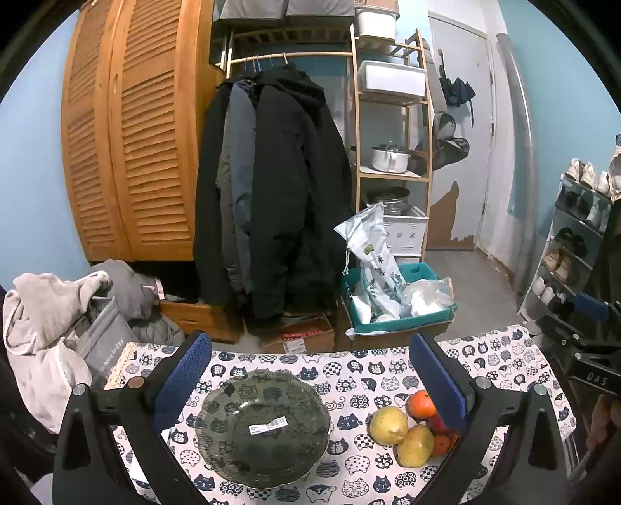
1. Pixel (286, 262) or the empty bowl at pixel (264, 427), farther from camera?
Pixel (286, 262).
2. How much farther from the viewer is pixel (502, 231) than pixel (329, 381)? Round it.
99 cm.
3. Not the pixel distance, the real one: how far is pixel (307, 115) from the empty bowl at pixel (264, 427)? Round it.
78 cm.
